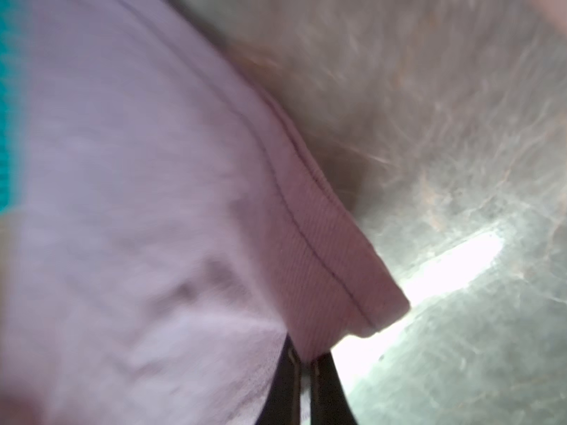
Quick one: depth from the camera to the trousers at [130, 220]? Roughly 14.4 cm.
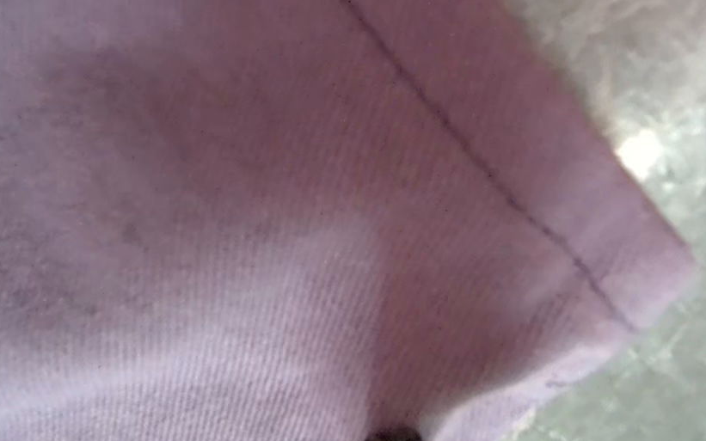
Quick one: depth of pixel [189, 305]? Roughly 10.3 cm.
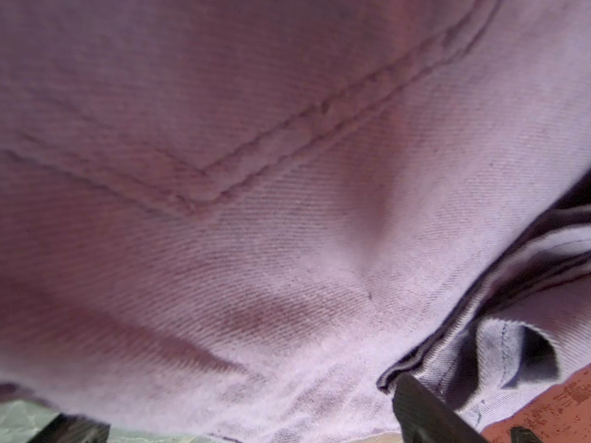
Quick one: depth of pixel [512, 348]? Roughly 17.1 cm.
